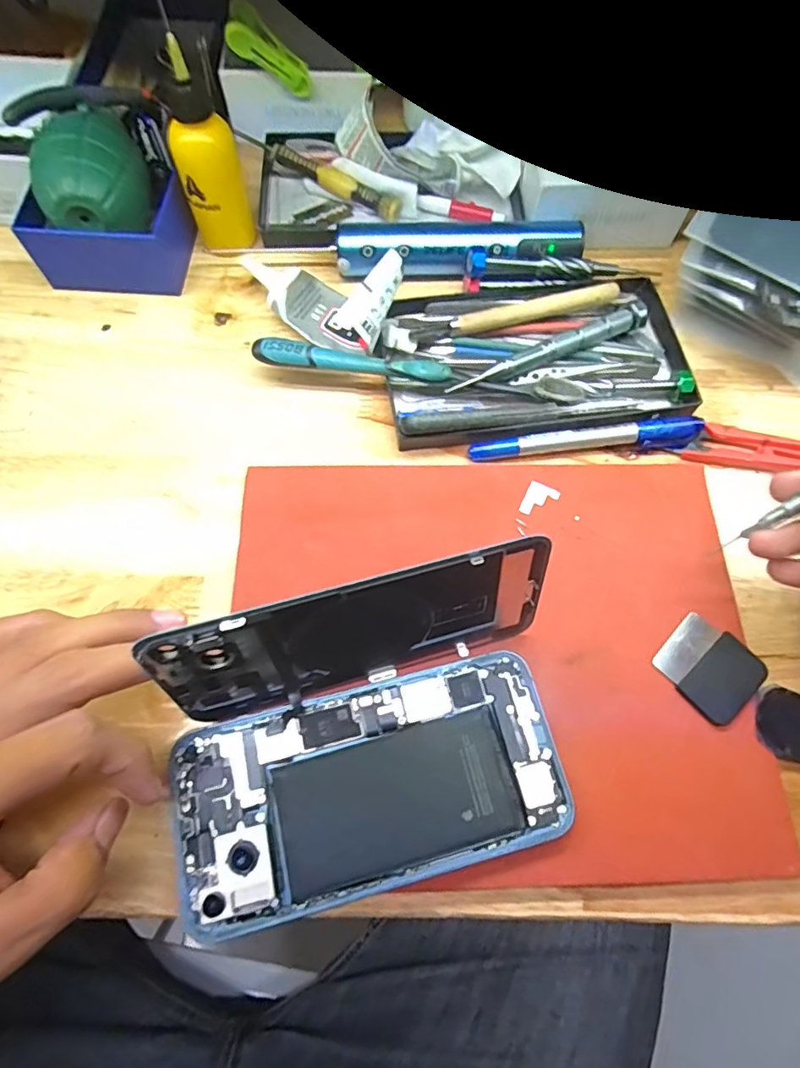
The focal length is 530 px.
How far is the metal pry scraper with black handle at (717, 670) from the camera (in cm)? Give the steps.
Edge pixels: (670, 635), (749, 703)
Actual size parallel to the image plane ≈ 4.9 cm
Size in the image = sqrt((749 - 670)^2 + (703 - 635)^2) = 104 px
Depth = focal length * actual size / size in the image = 530 * 4.9 / 104 = 25.0 cm
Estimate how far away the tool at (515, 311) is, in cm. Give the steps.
Edge pixels: (410, 337), (620, 291)
Actual size parallel to the image plane ≈ 12.7 cm
Size in the image = sqrt((620 - 410)^2 + (337 - 291)^2) = 215 px
Depth = focal length * actual size / size in the image = 530 * 12.7 / 215 = 31.3 cm
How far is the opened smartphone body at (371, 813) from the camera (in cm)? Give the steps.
Edge pixels: (175, 844), (553, 740)
Actual size parallel to the image plane ≈ 16.6 cm
Size in the image = sqrt((553 - 175)^2 + (844 - 740)^2) = 392 px
Depth = focal length * actual size / size in the image = 530 * 16.6 / 392 = 22.4 cm
